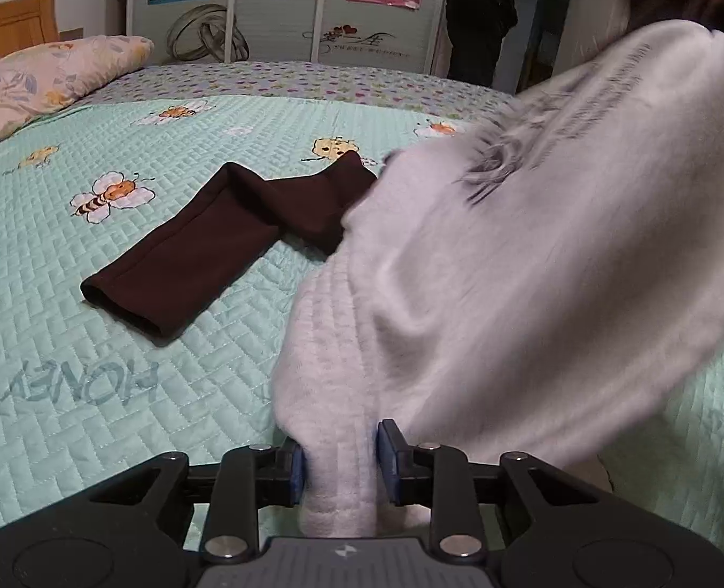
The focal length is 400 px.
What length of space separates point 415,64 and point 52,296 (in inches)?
97.48

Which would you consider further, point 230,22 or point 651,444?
point 230,22

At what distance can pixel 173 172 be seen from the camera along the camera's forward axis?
0.488 metres

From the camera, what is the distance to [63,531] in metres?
0.047

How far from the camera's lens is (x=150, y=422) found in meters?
0.211

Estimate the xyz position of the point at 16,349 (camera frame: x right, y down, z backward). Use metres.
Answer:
(-0.272, 0.035, -0.228)

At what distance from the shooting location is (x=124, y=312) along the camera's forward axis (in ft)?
0.910

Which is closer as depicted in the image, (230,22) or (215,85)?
(215,85)

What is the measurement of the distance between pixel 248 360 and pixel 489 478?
0.204 metres

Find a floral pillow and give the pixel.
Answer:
(20, 89)

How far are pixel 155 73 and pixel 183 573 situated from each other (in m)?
1.698

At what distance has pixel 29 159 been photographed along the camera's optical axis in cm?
54.0

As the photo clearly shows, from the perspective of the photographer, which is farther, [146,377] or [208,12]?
[208,12]

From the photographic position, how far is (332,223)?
0.378 meters

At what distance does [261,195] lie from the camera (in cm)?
38.0

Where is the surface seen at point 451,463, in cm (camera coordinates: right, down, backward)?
(2.2, 4.1, -9.0)

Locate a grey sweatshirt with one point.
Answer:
(526, 265)

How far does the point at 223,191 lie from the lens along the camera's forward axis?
0.389 m

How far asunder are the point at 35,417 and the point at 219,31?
2.579 metres
